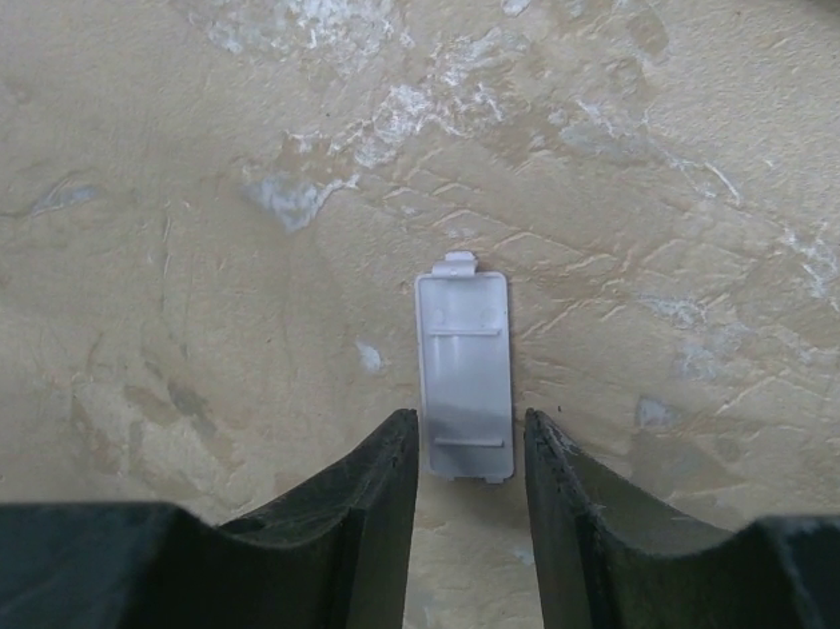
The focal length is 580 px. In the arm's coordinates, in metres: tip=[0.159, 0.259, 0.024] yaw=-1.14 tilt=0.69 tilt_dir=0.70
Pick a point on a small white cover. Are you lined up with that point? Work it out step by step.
Small white cover: at (461, 295)
Going straight down, the gripper lands at: (476, 417)
Offset right in the image ≈ -0.004 m
Offset up in the image ≈ 0.033 m
Image right, in the arm's axes = (cos(yaw), sin(yaw)) = (cos(-1.14), sin(-1.14)) = (0.418, -0.909)
Image up, in the arm's axes = (-sin(yaw), cos(yaw)) = (0.909, 0.418)
Move = offset right × image right + offset up × image up = -0.004 × (0.418, -0.909) + 0.033 × (0.909, 0.418) = (0.028, 0.017) m
New position = tip + move = (0.159, 0.259) + (0.028, 0.017) = (0.187, 0.276) m
Length of the move = √(0.028² + 0.017²) = 0.033 m
Lined up (within 0.02 m)? 0.033 ≥ 0.02, so no
